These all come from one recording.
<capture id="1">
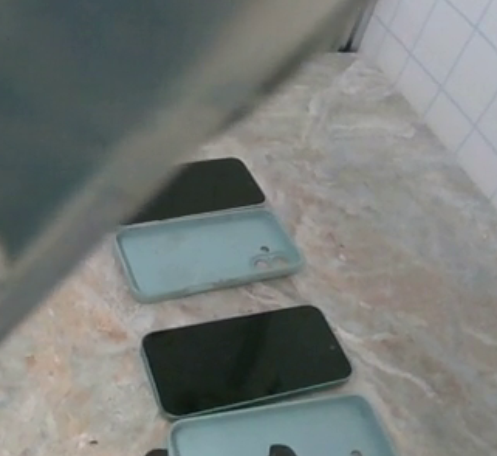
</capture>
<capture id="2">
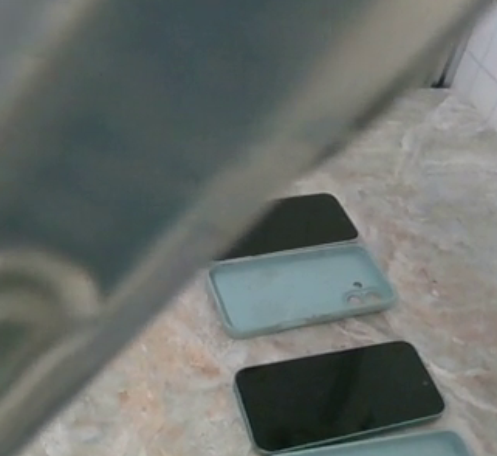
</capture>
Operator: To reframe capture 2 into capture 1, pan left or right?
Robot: right
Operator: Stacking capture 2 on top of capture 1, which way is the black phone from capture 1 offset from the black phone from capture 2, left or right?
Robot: left
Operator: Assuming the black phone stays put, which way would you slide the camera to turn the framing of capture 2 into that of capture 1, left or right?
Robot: right
